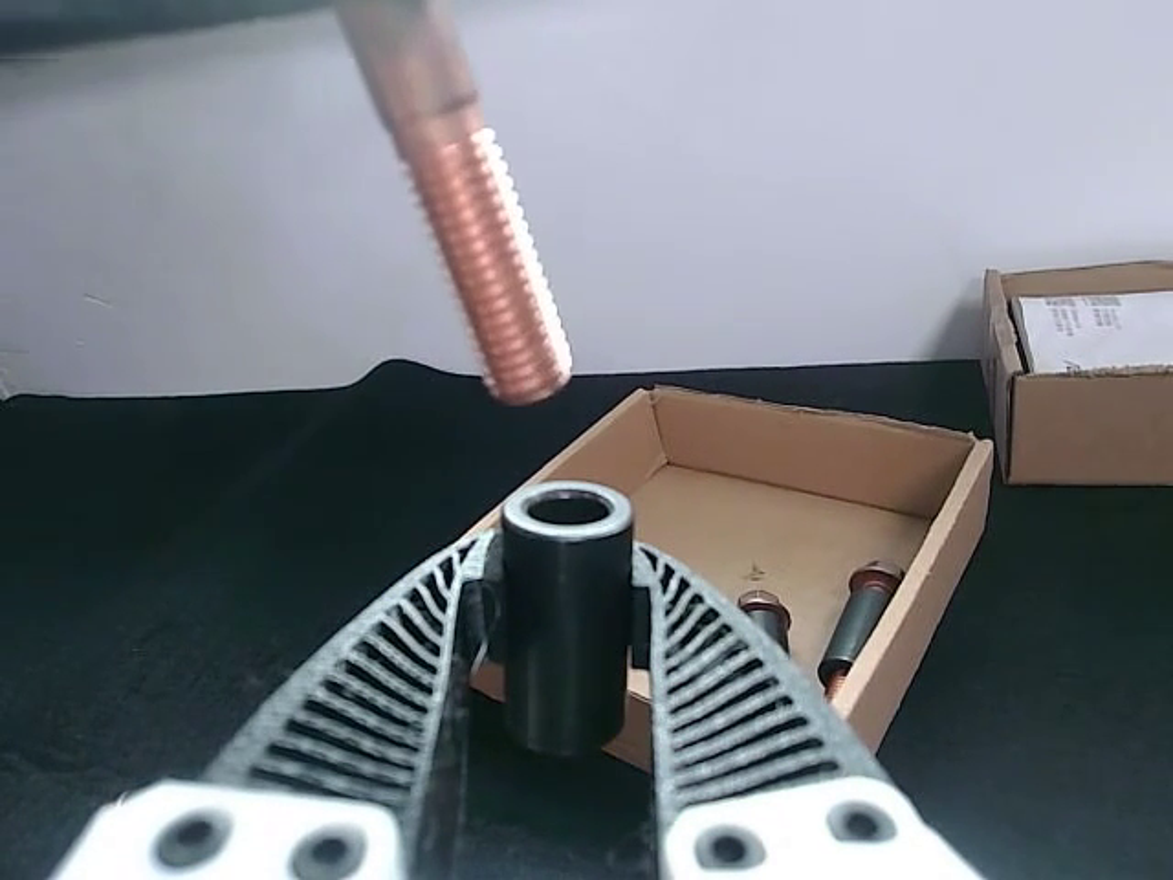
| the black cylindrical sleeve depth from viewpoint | 5 inches |
